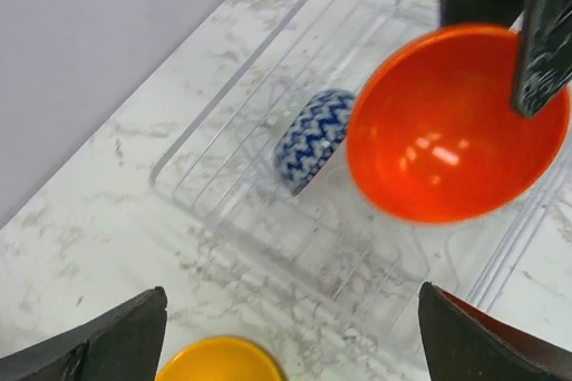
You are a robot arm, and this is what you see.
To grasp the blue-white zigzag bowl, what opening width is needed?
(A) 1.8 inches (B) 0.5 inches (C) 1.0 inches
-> A
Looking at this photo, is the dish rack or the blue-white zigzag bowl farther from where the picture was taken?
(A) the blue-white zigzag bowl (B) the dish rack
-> B
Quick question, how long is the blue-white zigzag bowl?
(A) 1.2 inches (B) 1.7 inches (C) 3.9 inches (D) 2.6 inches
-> C
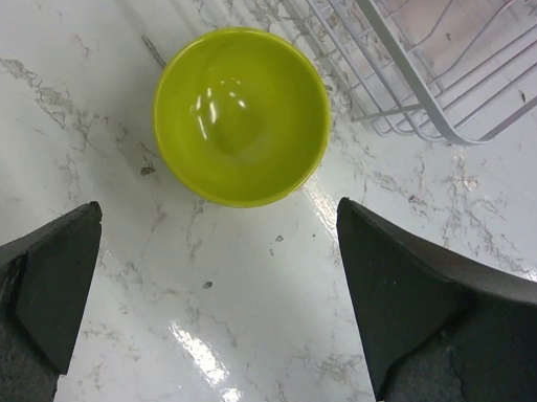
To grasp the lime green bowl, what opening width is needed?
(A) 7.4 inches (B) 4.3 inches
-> B
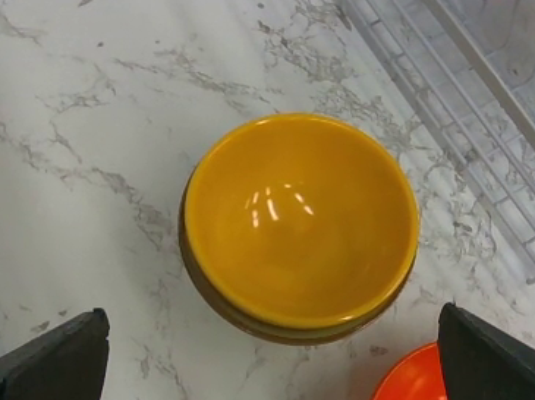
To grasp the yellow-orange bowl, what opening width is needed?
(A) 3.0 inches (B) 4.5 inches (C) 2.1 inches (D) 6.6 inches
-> B
